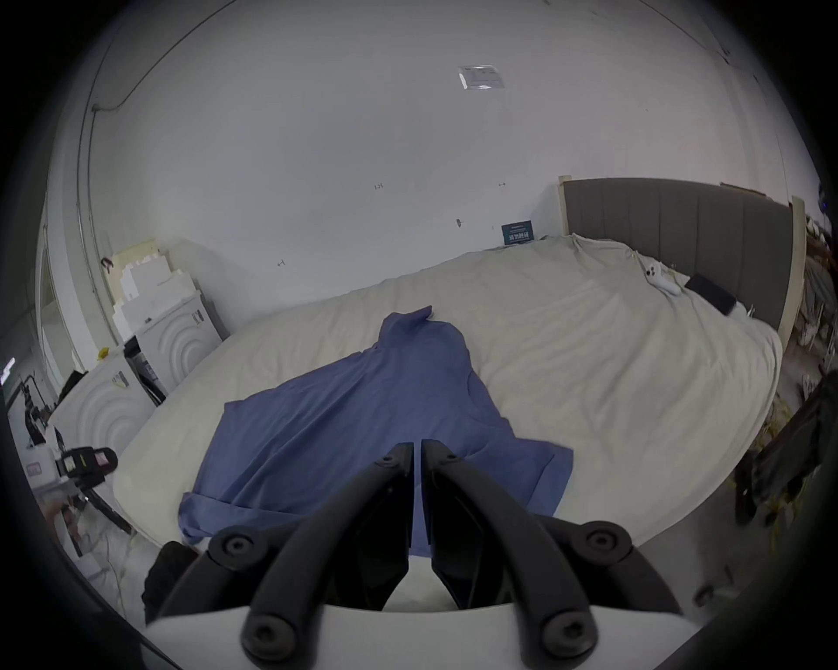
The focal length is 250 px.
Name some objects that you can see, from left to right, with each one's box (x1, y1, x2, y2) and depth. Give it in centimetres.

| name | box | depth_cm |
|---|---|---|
| blue shirt | [179, 307, 573, 555] | 34.1 |
| dark blue card | [501, 221, 534, 246] | 119.9 |

